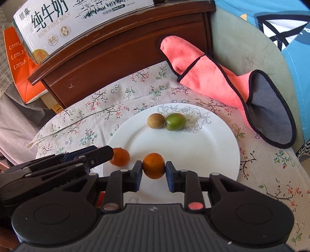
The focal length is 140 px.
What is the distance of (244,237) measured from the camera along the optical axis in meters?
0.033

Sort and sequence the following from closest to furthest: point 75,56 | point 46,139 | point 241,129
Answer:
1. point 241,129
2. point 75,56
3. point 46,139

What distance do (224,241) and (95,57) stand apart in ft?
1.175

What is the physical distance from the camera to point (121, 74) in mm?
333

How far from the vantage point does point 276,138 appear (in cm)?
16.4

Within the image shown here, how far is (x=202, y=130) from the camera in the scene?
0.737 ft

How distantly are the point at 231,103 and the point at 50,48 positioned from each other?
0.443 m

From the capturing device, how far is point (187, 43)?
26.8 centimetres

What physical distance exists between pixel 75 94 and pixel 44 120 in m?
0.302

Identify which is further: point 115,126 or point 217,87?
point 115,126

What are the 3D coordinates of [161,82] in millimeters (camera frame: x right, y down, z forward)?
(21, -110, 318)

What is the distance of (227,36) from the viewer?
9.43 inches

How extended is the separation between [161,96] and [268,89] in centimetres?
22.1

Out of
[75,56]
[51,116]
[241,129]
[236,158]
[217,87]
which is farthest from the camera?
[51,116]

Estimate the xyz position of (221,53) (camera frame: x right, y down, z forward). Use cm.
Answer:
(17.3, -19.5, 29.8)

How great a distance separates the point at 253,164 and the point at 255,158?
0.010 metres

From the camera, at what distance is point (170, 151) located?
0.216m

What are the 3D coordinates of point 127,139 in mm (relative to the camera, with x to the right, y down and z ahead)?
(-44, 15, 243)

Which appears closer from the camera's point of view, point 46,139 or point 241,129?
point 241,129

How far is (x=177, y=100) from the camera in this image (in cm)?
28.8

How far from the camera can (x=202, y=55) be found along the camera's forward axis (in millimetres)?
263

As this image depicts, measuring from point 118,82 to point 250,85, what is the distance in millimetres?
279
